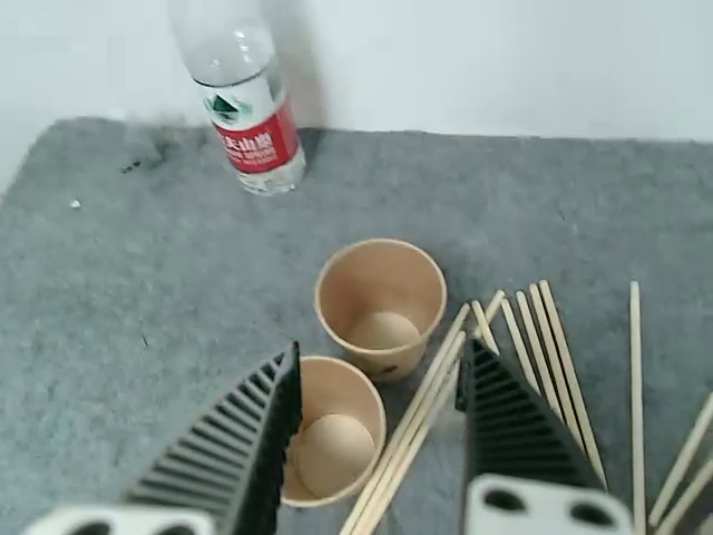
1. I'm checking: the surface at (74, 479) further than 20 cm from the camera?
yes
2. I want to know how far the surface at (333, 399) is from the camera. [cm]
The surface at (333, 399) sits about 31.8 cm away.
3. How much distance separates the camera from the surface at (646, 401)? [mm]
Looks like 317 mm.
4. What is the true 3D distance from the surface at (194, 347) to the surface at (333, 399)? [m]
I'd say 0.127 m.
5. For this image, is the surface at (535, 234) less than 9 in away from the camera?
no
